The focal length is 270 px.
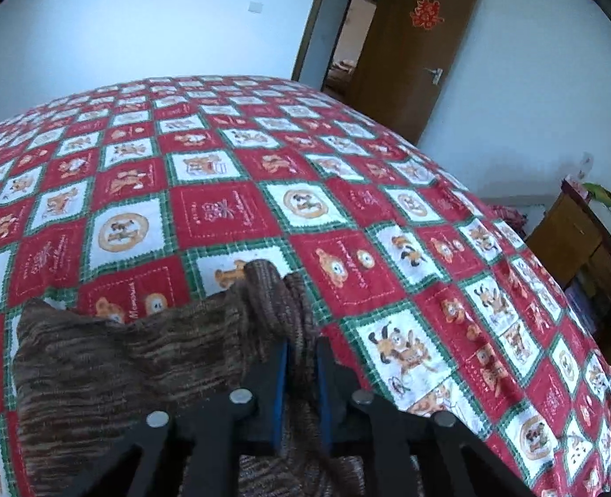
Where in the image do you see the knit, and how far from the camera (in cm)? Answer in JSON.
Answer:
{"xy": [128, 360], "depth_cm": 11.6}

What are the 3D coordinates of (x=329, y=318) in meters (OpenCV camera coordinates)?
(0.019, 0.053, 0.200)

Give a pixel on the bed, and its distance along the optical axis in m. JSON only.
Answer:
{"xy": [225, 166], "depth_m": 0.316}

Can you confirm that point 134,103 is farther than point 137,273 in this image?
Yes

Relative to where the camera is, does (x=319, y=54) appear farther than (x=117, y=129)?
Yes

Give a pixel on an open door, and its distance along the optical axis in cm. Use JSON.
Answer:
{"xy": [411, 60], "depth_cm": 178.6}

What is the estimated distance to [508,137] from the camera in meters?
1.415

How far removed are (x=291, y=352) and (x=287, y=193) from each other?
22.3 centimetres

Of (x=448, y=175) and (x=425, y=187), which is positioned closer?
(x=425, y=187)

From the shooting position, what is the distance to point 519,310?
27.7 centimetres

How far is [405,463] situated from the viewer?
0.045 meters

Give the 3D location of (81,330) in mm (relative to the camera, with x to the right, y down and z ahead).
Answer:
(-130, 44, 111)

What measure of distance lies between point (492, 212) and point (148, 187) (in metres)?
0.668

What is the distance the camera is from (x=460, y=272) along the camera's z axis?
302mm

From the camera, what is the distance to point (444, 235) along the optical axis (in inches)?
13.89

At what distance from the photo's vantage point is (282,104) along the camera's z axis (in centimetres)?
62.1

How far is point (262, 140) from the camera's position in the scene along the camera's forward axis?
41.0 cm

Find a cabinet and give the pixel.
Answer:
(587, 250)

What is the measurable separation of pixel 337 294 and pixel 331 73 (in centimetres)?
453.3

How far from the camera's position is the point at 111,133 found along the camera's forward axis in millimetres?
358

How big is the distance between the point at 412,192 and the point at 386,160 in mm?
110
